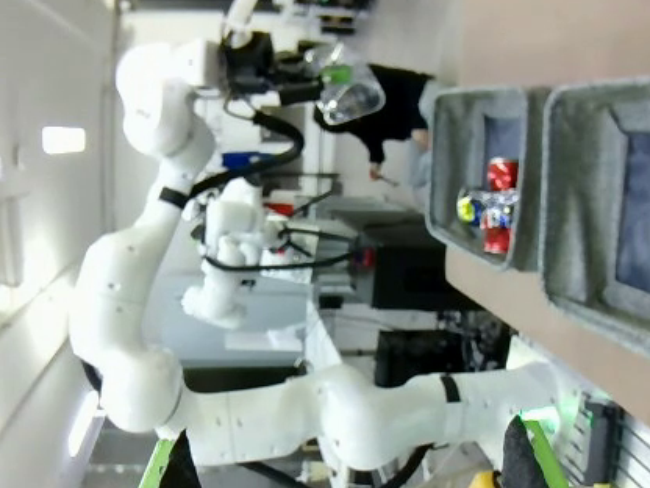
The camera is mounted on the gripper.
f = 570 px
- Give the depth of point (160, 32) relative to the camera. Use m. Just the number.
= 5.7
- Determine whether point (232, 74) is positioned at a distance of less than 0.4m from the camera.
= No.
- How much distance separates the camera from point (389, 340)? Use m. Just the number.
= 2.9
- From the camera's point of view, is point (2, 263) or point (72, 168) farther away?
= point (72, 168)
